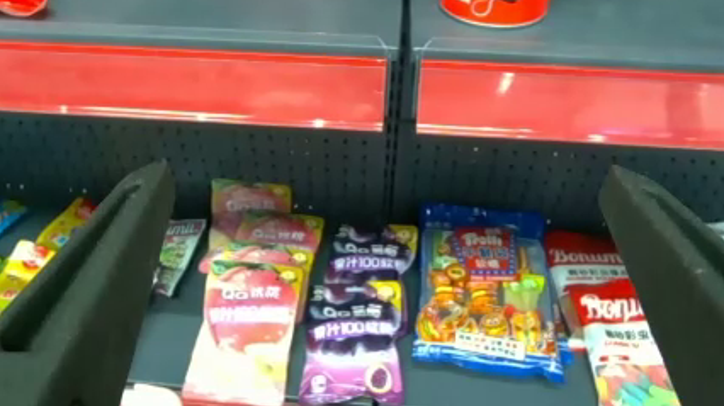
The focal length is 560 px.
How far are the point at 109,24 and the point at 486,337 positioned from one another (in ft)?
1.563

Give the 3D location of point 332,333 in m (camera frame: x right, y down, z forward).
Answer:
(-0.035, 0.149, 0.624)

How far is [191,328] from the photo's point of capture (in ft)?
2.091

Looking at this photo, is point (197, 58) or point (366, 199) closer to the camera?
point (197, 58)

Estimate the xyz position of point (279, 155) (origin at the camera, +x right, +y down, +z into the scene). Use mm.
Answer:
(-109, -61, 722)

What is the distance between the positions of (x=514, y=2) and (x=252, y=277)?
1.448 feet

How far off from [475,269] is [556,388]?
0.159 metres

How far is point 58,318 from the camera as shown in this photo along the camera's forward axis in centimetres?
8.0

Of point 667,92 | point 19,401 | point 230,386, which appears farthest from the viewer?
point 230,386

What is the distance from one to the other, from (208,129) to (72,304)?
0.644m

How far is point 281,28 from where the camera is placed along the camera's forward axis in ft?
1.036

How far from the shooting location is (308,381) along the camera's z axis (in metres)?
0.585

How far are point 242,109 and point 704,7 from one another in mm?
289

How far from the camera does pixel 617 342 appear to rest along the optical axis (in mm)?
609

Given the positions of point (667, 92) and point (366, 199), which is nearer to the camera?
point (667, 92)

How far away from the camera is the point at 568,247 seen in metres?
0.738

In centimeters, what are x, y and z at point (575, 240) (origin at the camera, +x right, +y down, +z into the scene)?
(28.5, 5.1, 74.9)

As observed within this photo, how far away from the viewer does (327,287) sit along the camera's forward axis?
26.60 inches

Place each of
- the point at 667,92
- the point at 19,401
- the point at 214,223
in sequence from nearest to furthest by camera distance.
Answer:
1. the point at 19,401
2. the point at 667,92
3. the point at 214,223

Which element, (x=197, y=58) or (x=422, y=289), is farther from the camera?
(x=422, y=289)

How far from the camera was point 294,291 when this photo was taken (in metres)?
0.639

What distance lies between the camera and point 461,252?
0.690 m

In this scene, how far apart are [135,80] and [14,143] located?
1.777 feet
